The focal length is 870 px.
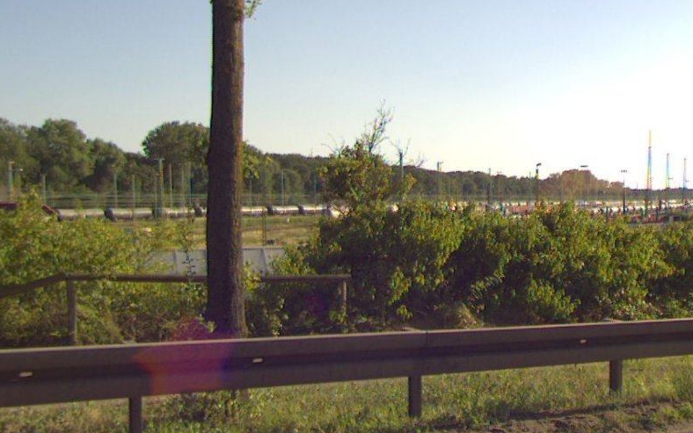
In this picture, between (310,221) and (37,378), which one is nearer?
(37,378)

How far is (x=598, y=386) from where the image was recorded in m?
7.03

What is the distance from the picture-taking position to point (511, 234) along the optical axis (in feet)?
39.0

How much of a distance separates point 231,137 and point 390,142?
11837 millimetres

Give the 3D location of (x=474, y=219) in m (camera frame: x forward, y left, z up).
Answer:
(12.23, -1.84, -0.03)

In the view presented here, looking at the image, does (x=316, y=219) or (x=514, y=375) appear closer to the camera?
(x=514, y=375)

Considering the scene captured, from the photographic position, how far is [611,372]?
7.21 metres

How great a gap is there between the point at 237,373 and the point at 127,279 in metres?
4.78

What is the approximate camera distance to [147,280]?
1009 centimetres

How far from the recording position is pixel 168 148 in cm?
624

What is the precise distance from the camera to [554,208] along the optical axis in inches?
501

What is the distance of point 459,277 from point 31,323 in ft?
17.9

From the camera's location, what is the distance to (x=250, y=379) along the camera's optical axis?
5.41 metres

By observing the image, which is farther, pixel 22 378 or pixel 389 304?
pixel 389 304

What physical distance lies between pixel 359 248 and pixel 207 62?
551cm

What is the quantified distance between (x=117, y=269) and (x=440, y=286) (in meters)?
3.93

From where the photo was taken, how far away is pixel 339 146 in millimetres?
17310

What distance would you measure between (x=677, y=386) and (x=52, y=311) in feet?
20.3

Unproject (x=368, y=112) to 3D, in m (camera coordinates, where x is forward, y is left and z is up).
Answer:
(17.69, -0.48, 2.02)

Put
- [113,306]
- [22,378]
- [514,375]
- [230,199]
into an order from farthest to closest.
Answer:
1. [113,306]
2. [514,375]
3. [230,199]
4. [22,378]

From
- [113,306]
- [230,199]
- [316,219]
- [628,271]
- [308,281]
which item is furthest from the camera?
[316,219]

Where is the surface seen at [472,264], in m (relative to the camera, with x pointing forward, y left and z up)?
(12.14, -1.80, -0.65)

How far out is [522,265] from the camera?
1162 centimetres
